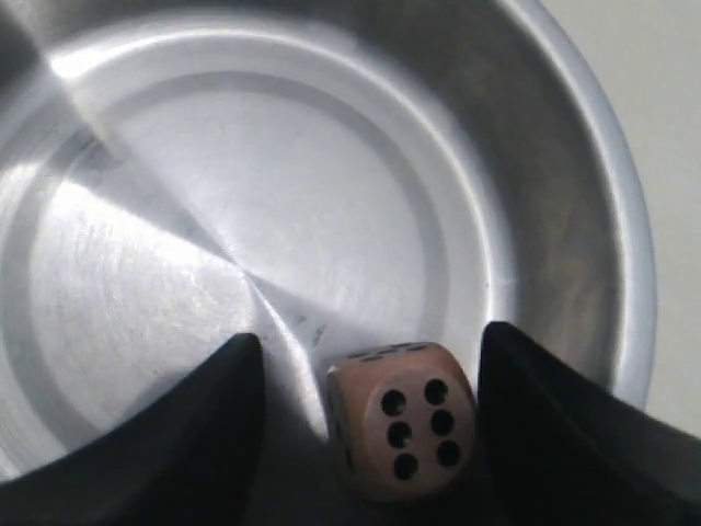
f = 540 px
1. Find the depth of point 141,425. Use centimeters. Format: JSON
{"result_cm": 7.9}
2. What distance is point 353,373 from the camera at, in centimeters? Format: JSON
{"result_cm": 11.9}
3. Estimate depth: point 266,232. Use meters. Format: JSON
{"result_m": 0.149}
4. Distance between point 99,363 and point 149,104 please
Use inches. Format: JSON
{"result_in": 2.8}
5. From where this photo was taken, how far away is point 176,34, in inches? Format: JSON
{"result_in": 6.0}
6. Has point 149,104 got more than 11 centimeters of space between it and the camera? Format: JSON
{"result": true}
